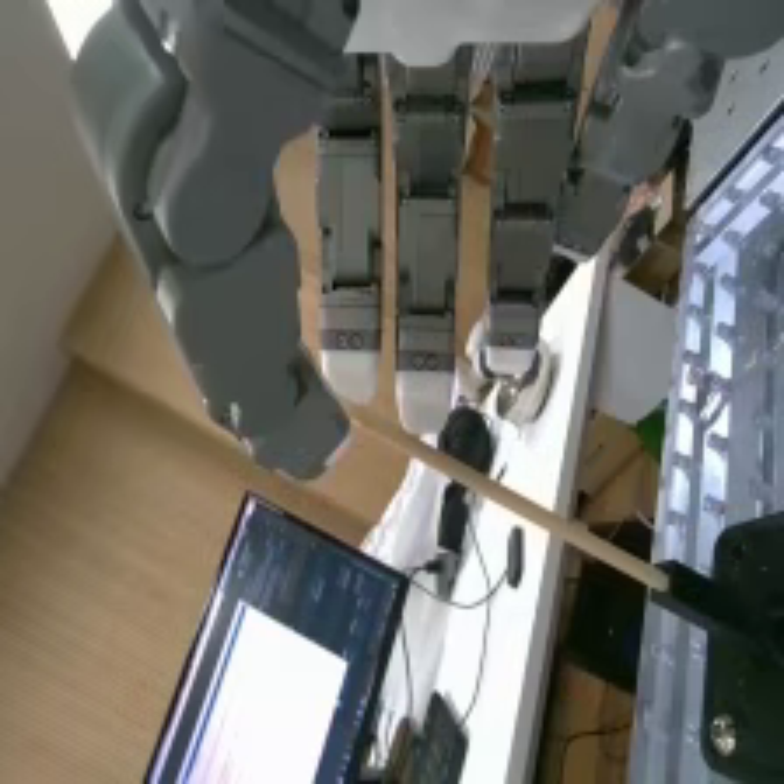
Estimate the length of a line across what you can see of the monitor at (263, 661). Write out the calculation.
Actual span ≈ 32.3 cm
Edges: (198, 638), (376, 701)
Apparent span = √((376 - 198)² + (701 - 638)²) = 189 px
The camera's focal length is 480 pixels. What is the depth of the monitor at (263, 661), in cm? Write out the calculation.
Depth = focal length × actual span / apparent span = 480 × 32.3 / 189 = 82.0 cm
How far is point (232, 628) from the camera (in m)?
0.840
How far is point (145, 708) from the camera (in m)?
2.223
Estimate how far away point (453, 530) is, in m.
0.887
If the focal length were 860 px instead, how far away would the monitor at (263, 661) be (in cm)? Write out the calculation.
Depth = focal length × actual span / apparent span = 860 × 32.3 / 189 = 147.0 cm
